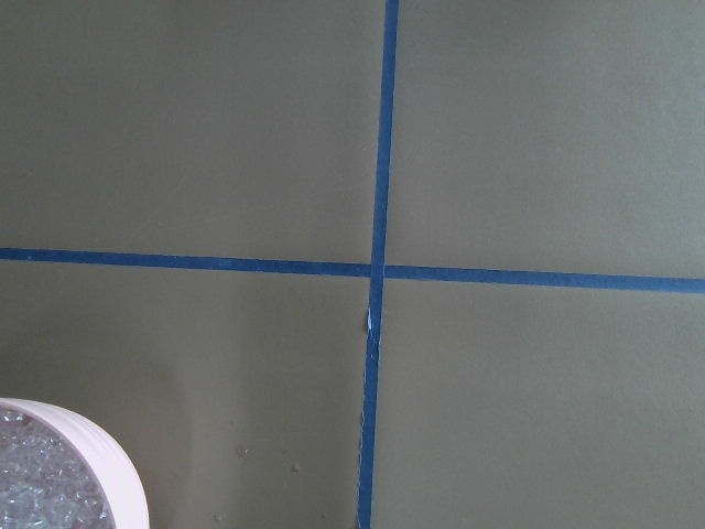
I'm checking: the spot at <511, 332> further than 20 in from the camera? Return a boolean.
False
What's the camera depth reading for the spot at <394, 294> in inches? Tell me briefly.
Roughly 15.2 in from the viewpoint.
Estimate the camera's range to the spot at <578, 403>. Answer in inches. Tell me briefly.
Close to 14.3 in.
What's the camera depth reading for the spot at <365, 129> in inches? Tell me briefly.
Looks like 15.8 in.
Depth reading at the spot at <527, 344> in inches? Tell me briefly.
Maybe 14.6 in.
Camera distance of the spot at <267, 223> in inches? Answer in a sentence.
That's 15.9 in.
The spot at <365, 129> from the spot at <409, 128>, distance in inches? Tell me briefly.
Somewhere around 1.4 in.
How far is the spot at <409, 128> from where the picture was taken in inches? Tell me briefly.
About 15.6 in from the camera.
